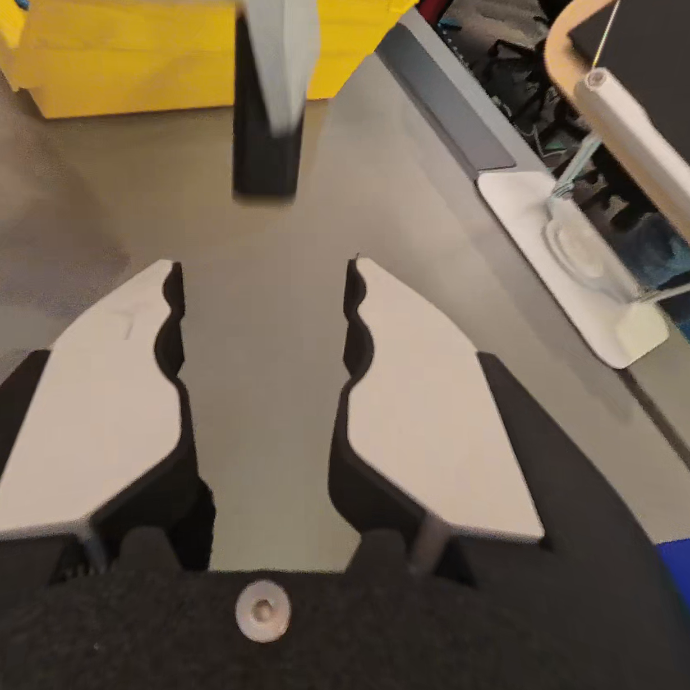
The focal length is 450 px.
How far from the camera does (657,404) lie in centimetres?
47.0

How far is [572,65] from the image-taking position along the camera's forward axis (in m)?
0.38

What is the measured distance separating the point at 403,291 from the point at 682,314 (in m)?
1.70

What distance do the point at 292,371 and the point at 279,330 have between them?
2.6 cm

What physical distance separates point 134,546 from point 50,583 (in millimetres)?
10

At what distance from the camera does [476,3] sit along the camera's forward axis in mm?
3344

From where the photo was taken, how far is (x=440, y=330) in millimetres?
103

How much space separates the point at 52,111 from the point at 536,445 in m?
0.29

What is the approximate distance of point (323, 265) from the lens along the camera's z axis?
312 millimetres

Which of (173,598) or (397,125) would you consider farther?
(397,125)

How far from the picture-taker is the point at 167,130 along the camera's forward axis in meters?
0.28

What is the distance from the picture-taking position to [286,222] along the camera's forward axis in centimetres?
30.9

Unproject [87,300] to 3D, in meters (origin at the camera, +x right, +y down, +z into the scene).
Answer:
(-0.130, -0.023, 0.208)

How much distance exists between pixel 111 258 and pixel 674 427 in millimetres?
490

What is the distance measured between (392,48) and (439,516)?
0.61 m

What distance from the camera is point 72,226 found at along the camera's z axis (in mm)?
217

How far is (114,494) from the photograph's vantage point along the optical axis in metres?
0.06

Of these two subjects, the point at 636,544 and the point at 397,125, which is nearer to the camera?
the point at 636,544

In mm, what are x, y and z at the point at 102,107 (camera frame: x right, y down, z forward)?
(-151, -148, 246)

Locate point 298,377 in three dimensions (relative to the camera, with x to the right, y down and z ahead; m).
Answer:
(-0.029, 0.017, 0.262)
